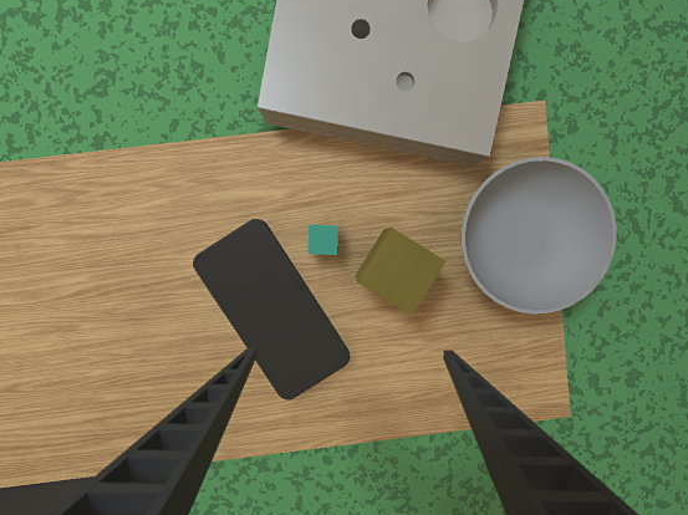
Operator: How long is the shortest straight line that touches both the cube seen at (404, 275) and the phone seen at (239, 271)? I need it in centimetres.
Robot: 4.0 centimetres
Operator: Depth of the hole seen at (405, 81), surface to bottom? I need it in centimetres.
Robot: 0.5 centimetres
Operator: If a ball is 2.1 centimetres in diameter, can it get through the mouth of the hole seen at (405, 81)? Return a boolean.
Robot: False
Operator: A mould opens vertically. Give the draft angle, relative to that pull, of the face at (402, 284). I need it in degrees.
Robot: 90 degrees
